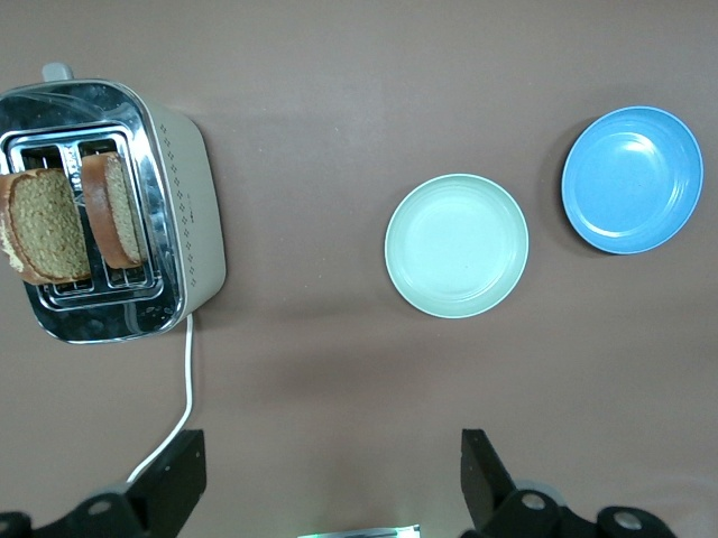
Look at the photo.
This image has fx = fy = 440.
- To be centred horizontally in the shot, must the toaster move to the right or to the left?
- Right
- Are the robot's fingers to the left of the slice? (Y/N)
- N
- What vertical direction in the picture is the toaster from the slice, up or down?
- Up
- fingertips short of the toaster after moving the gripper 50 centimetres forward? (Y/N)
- N
